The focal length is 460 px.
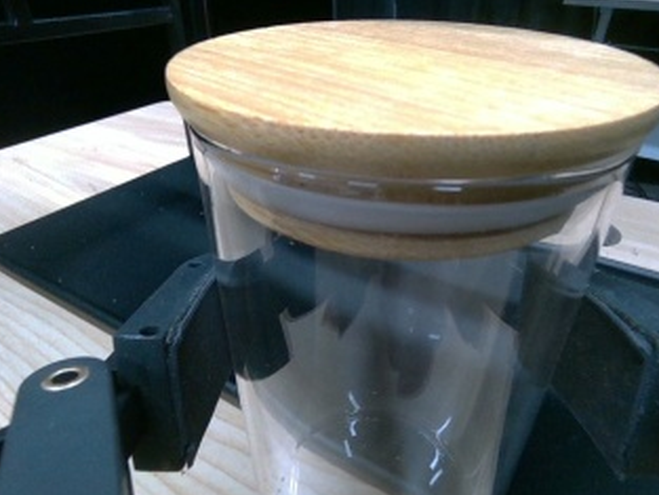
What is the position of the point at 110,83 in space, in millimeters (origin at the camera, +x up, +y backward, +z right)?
(481, -1354, -639)

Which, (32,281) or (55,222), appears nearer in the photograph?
(32,281)

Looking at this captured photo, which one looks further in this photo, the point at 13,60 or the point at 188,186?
the point at 13,60

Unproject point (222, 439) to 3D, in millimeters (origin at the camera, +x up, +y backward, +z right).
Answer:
(-84, -200, -47)

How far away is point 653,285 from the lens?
0.27 meters

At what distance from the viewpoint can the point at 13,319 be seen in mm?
266

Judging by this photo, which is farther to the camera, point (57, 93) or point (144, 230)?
point (57, 93)

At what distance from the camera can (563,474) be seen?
17.0 cm

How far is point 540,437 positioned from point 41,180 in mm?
448

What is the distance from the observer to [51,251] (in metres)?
0.30

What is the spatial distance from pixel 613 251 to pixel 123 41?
1.46 metres

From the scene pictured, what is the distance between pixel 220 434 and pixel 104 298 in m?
0.11

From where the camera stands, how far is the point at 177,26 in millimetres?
380

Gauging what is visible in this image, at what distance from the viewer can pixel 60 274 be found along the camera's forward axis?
279 mm

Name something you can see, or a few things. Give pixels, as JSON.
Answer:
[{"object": "clear glass jar", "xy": [394, 344]}, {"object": "wooden lid", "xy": [420, 85]}]

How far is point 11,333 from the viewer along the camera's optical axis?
25.6cm

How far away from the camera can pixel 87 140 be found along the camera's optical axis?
1.697 ft

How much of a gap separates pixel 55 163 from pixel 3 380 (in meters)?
0.30
